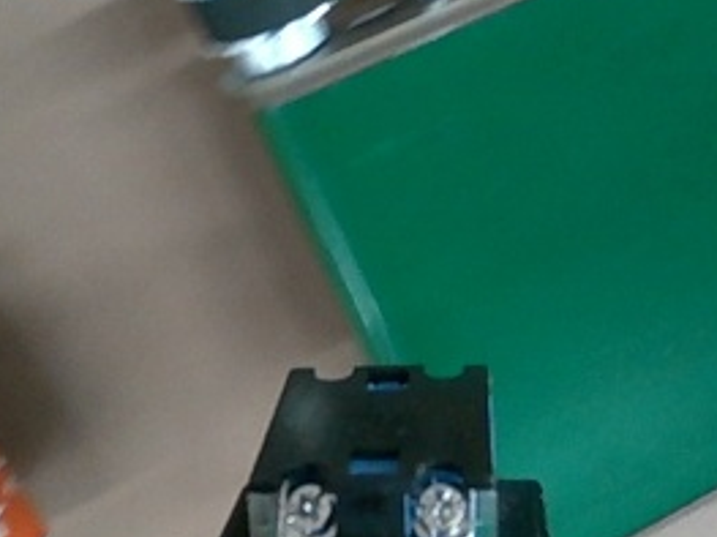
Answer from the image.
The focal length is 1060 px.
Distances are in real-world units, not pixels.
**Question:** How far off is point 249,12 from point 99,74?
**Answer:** It comes to 7.7 cm.

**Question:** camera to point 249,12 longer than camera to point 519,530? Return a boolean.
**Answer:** true

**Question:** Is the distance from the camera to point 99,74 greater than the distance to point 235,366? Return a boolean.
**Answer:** false

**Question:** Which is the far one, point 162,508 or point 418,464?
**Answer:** That's point 162,508.

